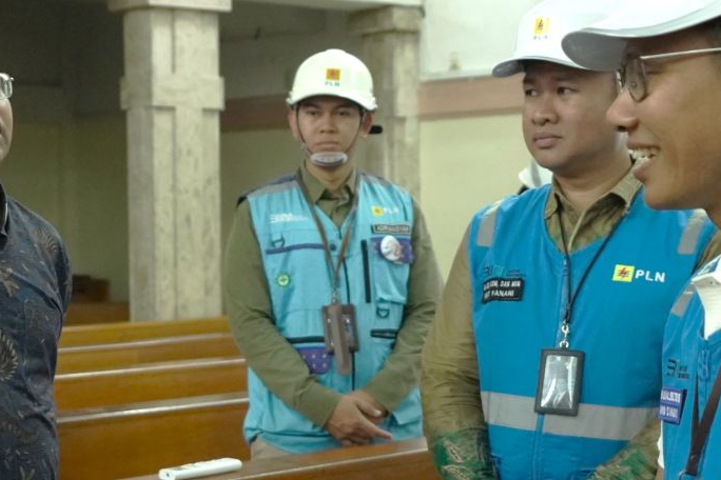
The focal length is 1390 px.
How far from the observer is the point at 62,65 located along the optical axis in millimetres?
13896

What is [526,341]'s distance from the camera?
2.28 meters

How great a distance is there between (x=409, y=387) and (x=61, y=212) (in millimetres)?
10832

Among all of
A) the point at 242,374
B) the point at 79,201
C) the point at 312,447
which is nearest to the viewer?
the point at 312,447

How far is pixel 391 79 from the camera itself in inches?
372

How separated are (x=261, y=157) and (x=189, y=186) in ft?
11.7

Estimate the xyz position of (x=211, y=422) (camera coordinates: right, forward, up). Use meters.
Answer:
(-0.47, 4.40, -0.58)

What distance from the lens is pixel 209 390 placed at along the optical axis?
5.21 meters

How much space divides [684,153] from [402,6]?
8135mm

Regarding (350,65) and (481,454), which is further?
(350,65)

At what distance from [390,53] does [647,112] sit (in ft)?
26.3

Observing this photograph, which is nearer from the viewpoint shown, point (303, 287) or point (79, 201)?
point (303, 287)

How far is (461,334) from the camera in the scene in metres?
2.43

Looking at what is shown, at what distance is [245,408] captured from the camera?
4.44m

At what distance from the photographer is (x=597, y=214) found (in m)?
2.31

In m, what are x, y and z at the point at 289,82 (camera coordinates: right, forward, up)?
(-0.59, 11.52, 1.31)

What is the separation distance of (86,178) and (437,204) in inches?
219

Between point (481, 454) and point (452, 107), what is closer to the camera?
point (481, 454)

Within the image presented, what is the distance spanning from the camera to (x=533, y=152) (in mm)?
2386

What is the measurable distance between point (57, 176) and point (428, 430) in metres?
12.1

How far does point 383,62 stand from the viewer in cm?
947

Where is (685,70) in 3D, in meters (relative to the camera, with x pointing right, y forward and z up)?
(0.33, 1.44, 0.17)

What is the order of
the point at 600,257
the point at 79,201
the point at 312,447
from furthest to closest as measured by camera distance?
the point at 79,201 > the point at 312,447 > the point at 600,257
